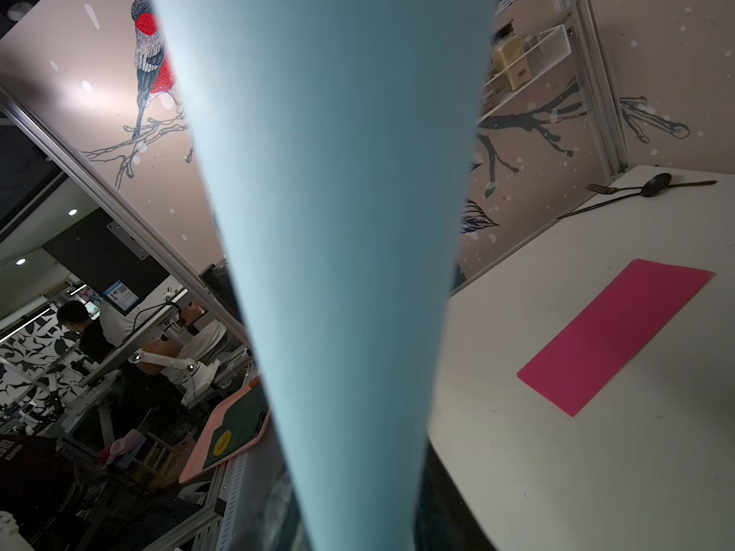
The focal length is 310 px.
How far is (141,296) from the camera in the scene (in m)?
0.815

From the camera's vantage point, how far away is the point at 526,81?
616 mm

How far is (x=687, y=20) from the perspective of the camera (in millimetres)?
548

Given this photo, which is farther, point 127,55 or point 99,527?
point 99,527

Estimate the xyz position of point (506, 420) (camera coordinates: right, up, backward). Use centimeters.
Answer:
(21.9, -21.4, -50.0)

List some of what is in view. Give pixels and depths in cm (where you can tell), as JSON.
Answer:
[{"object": "magenta sheet", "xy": [615, 334], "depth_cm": 50.1}, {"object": "rounded paper", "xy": [334, 239]}]

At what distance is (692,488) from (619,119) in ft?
2.427

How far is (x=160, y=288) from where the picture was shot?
0.872 meters

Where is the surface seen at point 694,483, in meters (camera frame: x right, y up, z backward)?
(0.345, -0.206, -0.343)

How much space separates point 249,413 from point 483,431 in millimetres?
709

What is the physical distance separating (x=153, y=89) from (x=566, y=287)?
901 millimetres

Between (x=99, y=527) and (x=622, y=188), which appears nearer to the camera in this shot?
(x=622, y=188)

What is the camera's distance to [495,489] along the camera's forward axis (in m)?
0.442

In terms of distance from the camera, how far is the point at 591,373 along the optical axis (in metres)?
0.479

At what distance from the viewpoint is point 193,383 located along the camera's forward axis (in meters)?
1.310

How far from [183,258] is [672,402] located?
35.76 inches

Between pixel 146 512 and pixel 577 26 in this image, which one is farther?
pixel 146 512

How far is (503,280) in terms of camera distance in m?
0.734
